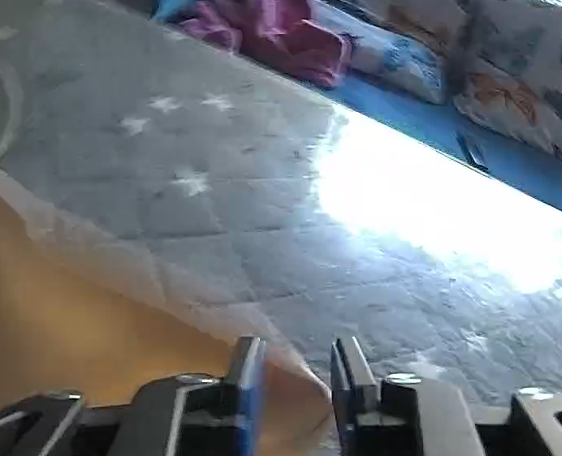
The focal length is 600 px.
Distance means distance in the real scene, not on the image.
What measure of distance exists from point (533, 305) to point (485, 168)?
1.01 meters

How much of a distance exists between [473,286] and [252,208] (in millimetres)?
168

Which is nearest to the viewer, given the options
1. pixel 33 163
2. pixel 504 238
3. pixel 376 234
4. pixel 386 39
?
pixel 33 163

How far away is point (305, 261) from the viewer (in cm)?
38.5

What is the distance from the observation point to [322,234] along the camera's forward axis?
0.41 meters

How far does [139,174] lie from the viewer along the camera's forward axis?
0.40m

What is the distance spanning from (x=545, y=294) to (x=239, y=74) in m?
0.34

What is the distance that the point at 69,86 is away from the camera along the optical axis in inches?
17.97

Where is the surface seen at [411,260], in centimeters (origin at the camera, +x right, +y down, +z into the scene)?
(9.2, 2.4, 42.2)

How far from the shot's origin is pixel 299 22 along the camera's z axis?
1.43 m

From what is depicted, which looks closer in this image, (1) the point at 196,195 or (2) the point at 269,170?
(1) the point at 196,195

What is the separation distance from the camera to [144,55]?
0.54m

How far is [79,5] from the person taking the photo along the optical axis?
1.921 ft

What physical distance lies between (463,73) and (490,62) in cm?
9.1

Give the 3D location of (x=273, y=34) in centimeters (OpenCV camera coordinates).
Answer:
(-1.9, -46.4, 140.2)

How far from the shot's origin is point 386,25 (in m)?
1.66

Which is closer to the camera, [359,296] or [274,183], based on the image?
[359,296]

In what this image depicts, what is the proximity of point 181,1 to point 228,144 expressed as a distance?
3.383ft

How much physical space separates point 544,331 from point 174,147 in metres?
0.30

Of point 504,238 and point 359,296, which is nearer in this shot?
point 359,296

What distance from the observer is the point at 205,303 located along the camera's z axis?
0.33 metres

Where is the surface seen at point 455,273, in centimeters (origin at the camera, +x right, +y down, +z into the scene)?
(12.7, 3.4, 42.8)

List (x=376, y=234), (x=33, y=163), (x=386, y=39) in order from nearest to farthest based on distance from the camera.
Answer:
(x=33, y=163), (x=376, y=234), (x=386, y=39)
